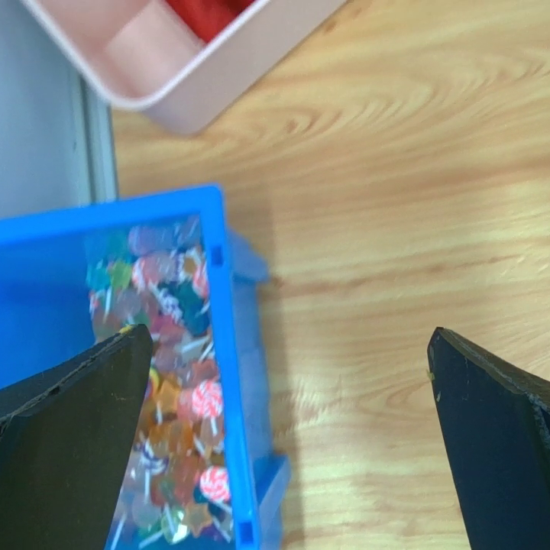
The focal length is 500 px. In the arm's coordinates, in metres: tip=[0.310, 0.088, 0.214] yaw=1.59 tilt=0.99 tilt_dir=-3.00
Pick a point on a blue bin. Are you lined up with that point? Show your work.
Blue bin: at (83, 218)
Going straight down, the gripper lands at: (342, 337)
Gap right in the picture ≈ -0.127 m
Gap up in the picture ≈ 0.060 m
Picture right, in the arm's axes = (cos(yaw), sin(yaw)) = (cos(1.59), sin(1.59)) = (-0.019, 1.000)
Picture up, in the arm's axes = (-sin(yaw), cos(yaw)) = (-1.000, -0.019)
Move = gap right * picture right + gap up * picture up = -0.127 * (-0.019, 1.000) + 0.060 * (-1.000, -0.019) = (-0.058, -0.128) m
Goal = tip + move = (0.310, 0.088) + (-0.058, -0.128) = (0.252, -0.040) m
Length of the move = sqrt((-0.058)^2 + (-0.128)^2) = 0.141 m
Lined up (within 0.02 m)? 0.141 >= 0.02, so no
